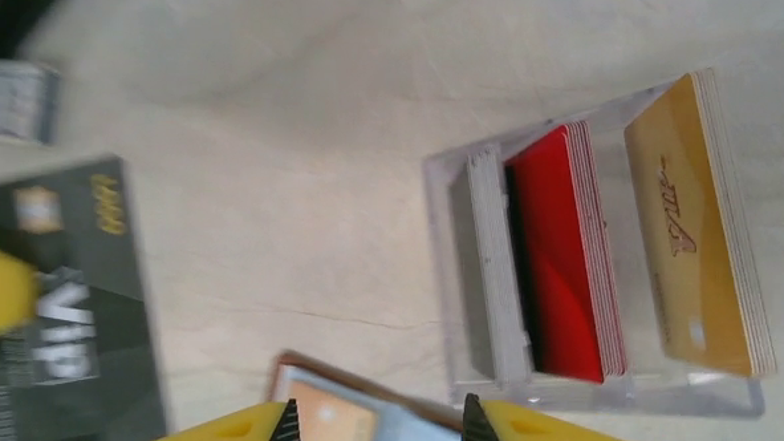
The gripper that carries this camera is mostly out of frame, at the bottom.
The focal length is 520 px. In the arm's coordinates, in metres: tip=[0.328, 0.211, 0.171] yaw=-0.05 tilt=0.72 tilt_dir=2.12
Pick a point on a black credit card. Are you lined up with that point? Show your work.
Black credit card: pixel (65, 323)
Spot straight below the gripper: (511, 360)
Error right in the picture ≈ -0.096 m
Error up in the picture ≈ 0.017 m
Picture right, in the arm's axes = (cos(yaw), sin(yaw)) = (cos(-0.05), sin(-0.05)) = (0.999, -0.050)
Picture up, in the arm's axes = (-sin(yaw), cos(yaw)) = (0.050, 0.999)
Move = error right × picture right + error up × picture up = -0.096 × (0.999, -0.050) + 0.017 × (0.050, 0.999) = (-0.095, 0.022) m
Target = tip + move = (0.328, 0.211) + (-0.095, 0.022) = (0.233, 0.233) m
Length of the move = √((-0.095)² + 0.022²) = 0.098 m
Lined up (within 0.02 m)? 0.098 ≥ 0.02, so no
